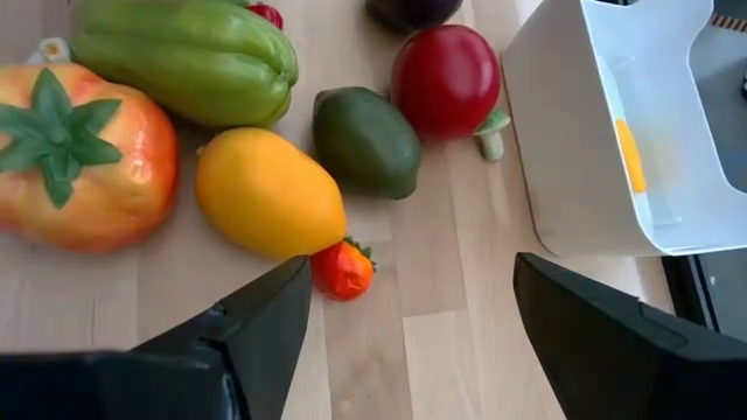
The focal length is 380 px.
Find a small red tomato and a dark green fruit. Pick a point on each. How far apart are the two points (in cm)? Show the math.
Small red tomato: at (447, 74), depth: about 22.0 cm
Dark green fruit: at (369, 151), depth: about 20.2 cm
Difference in the image plane: about 6.5 cm
Depth difference = 22.0 - 20.2 = 1.8 cm
Distance = sqrt(difference in the image plane^2 + depth difference^2) = sqrt(6.5^2 + 1.8^2) = 6.7 cm
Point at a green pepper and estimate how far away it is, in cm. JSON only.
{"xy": [193, 50], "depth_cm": 15.9}
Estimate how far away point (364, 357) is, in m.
0.220
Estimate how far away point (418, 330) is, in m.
0.234
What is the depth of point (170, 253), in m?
0.199
